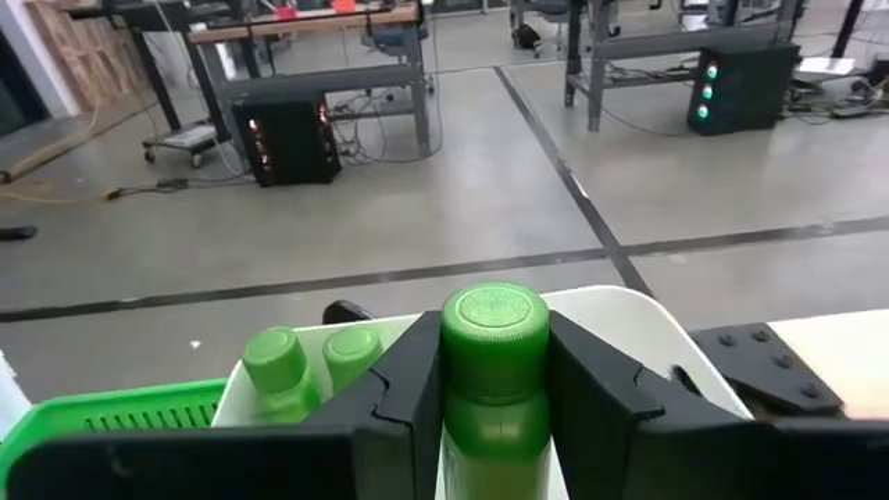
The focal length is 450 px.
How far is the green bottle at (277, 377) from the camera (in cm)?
16.9
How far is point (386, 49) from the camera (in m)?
2.87
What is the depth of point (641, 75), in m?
3.05
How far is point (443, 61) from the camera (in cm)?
480.8
